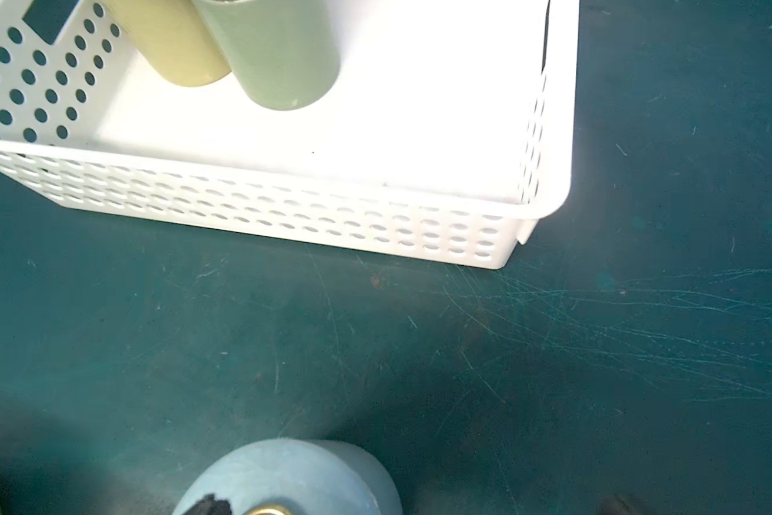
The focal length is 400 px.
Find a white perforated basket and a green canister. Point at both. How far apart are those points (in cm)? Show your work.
White perforated basket: at (421, 164), depth: about 28.5 cm
Green canister: at (261, 7), depth: about 22.6 cm
Difference across the image: about 11.4 cm
Depth difference = 28.5 - 22.6 = 5.9 cm
Total distance = sqrt(difference across the image^2 + depth difference^2) = sqrt(11.4^2 + 5.9^2) = 12.8 cm
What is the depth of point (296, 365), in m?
0.245
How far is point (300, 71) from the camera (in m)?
0.271
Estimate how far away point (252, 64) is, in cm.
25.6
